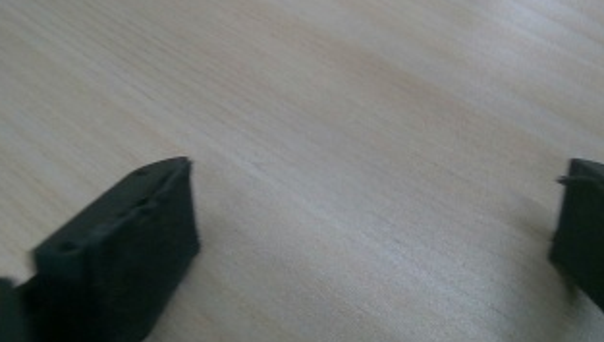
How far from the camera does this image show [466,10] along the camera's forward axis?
132mm

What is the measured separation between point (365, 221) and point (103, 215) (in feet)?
0.201

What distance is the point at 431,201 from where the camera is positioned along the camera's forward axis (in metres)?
0.106

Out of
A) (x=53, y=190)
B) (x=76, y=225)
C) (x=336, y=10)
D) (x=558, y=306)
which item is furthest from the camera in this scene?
(x=336, y=10)

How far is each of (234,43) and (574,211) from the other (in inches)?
4.08

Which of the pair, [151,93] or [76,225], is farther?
[151,93]

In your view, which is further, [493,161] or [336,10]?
[336,10]

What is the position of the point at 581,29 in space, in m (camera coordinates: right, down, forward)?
(0.091, -0.046, 0.126)

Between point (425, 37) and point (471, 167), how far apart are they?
4.6 cm

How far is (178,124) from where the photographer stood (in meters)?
0.121

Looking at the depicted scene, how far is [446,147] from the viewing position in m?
0.112

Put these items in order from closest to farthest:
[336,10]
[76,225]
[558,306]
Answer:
1. [76,225]
2. [558,306]
3. [336,10]

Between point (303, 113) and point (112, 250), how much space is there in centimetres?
7.0

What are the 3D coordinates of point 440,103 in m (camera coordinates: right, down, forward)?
(0.040, -0.020, 0.118)

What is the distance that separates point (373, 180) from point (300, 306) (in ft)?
0.118

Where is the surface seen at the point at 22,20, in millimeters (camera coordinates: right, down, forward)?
(-91, -49, 142)

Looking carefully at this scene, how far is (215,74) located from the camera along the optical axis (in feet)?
0.419

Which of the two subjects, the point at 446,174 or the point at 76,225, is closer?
the point at 76,225

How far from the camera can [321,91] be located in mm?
122

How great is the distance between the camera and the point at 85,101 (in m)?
0.126

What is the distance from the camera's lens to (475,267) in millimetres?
99

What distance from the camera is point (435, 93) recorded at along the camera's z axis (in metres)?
0.119

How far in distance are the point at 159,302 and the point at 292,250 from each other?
0.036 m
